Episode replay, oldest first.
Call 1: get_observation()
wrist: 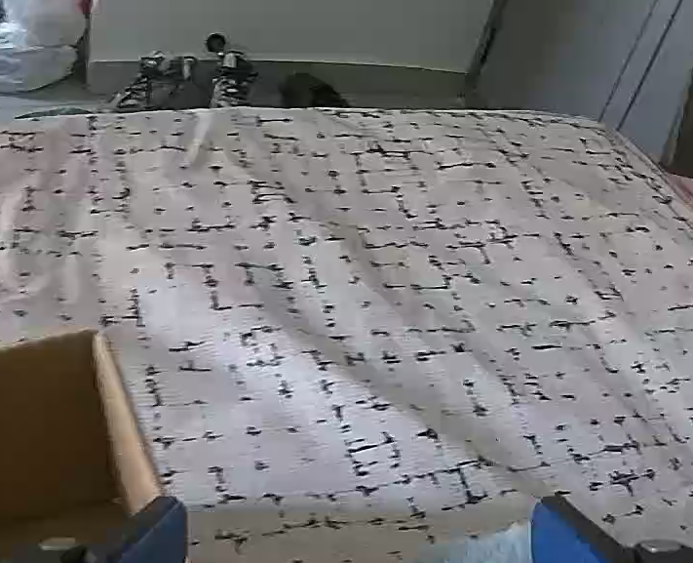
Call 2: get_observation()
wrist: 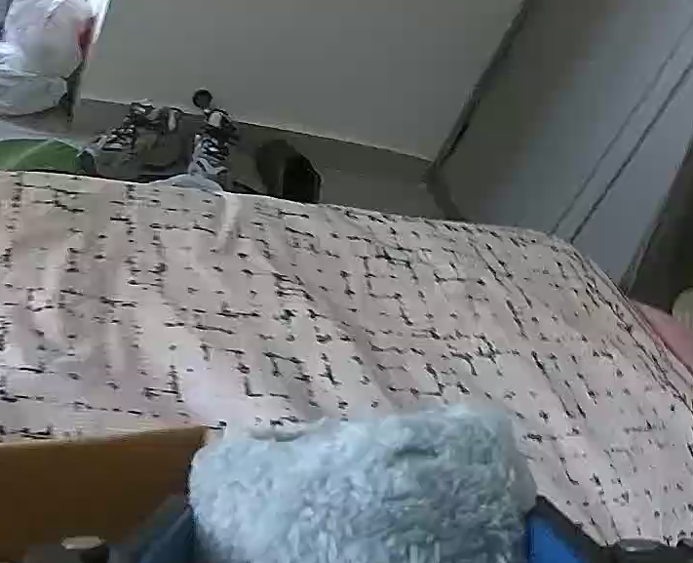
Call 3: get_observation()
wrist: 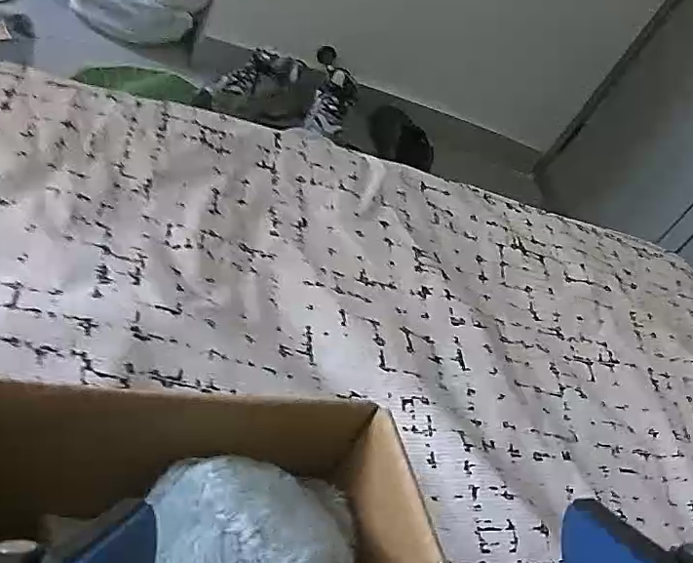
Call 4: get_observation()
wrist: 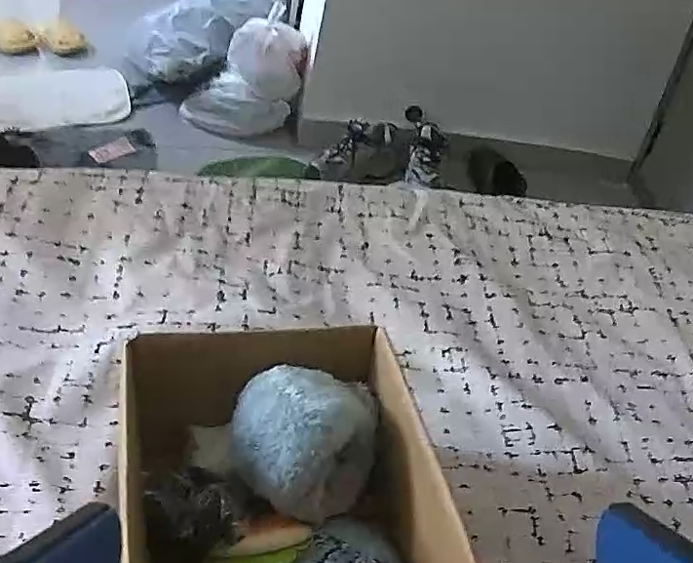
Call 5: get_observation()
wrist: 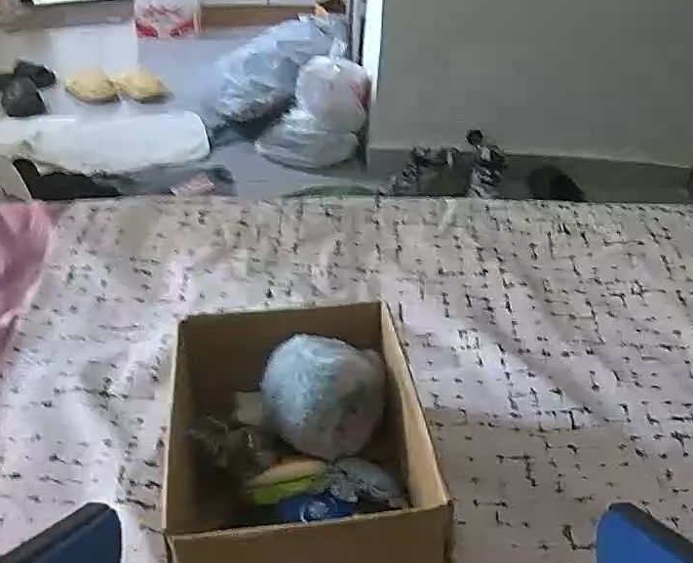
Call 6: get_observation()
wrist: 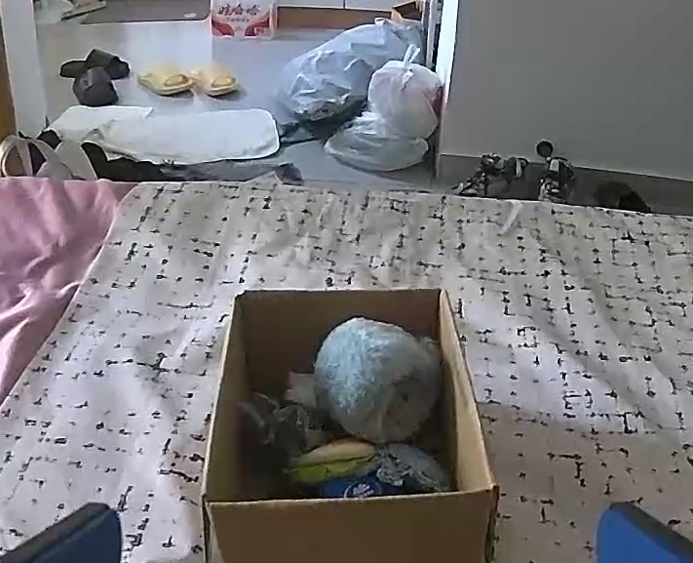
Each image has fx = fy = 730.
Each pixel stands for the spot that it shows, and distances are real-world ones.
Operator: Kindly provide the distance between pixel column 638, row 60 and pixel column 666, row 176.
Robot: 350 millimetres
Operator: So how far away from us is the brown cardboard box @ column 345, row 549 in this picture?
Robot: 387 millimetres
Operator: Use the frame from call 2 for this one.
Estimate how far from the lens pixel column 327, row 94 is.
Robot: 1677 millimetres
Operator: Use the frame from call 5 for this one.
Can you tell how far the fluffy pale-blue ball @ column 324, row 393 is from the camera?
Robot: 483 millimetres
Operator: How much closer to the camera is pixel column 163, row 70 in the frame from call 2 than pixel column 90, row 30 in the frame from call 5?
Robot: 1287 millimetres
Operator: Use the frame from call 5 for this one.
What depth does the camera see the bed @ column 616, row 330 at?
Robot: 696 millimetres
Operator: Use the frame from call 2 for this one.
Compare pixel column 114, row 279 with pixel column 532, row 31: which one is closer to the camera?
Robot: pixel column 114, row 279
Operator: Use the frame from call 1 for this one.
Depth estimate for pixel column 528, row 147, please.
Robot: 621 millimetres
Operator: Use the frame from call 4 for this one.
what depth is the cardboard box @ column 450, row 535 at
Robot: 336 millimetres
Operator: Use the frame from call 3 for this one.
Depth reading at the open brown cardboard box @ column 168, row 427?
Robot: 241 millimetres
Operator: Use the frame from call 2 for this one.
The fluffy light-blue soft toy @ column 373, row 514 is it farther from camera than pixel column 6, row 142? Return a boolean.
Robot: false
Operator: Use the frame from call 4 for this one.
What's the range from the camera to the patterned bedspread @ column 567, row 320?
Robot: 656 millimetres
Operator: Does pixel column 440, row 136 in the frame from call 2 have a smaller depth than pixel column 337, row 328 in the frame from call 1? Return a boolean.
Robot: false
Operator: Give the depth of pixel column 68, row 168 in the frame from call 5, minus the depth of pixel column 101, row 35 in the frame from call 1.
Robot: 404 millimetres
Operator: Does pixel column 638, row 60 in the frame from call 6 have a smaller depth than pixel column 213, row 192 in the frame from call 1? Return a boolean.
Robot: false
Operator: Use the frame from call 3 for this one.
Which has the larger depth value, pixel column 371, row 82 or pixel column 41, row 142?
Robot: pixel column 371, row 82
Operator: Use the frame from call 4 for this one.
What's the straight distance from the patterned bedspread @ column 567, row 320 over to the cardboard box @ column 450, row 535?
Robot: 367 millimetres
